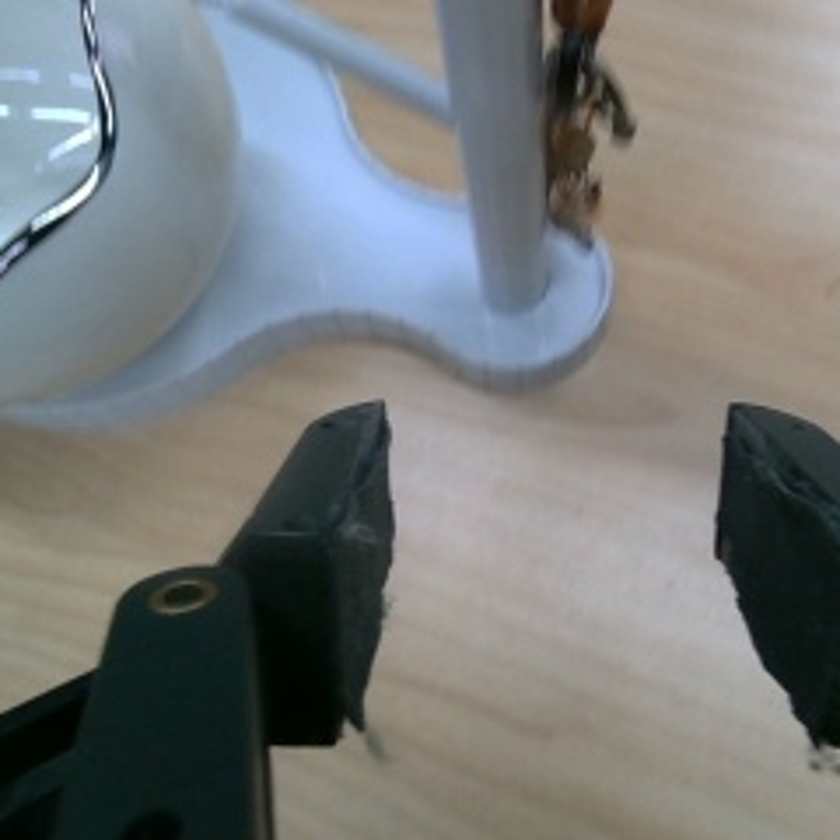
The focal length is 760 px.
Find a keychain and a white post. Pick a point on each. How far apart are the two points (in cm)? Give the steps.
Keychain: at (586, 99), depth ≈ 15.4 cm
White post: at (495, 141), depth ≈ 16.1 cm
Offset in the image plane ≈ 1.9 cm
Depth offset = 16.1 − 15.4 = 0.7 cm
Straight-line distance = √(offset in the image plane² + depth offset²) = √(1.9² + 0.7²) = 2.0 cm
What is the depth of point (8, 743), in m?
0.063
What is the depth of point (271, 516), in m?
0.074
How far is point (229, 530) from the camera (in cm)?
21.9
